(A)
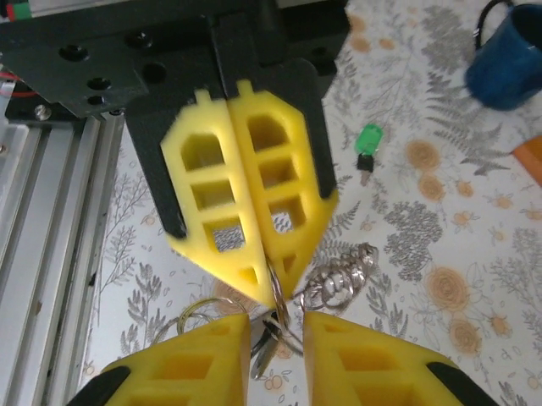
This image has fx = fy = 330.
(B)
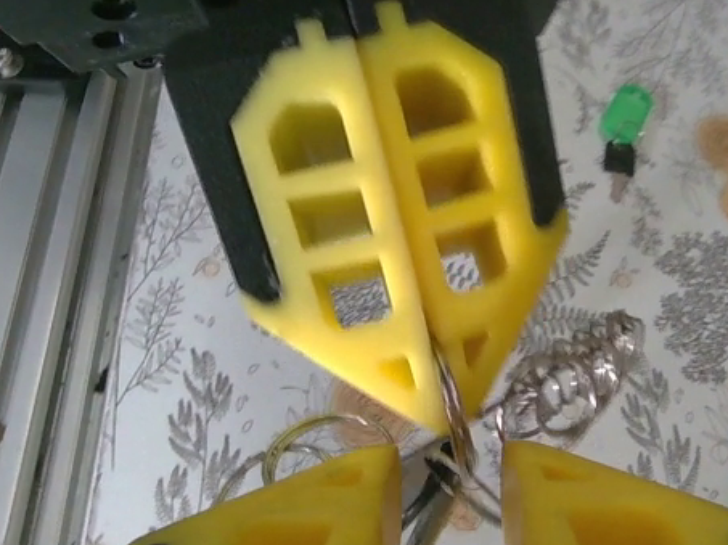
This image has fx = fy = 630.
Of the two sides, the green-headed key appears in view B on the right.
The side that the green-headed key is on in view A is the right.
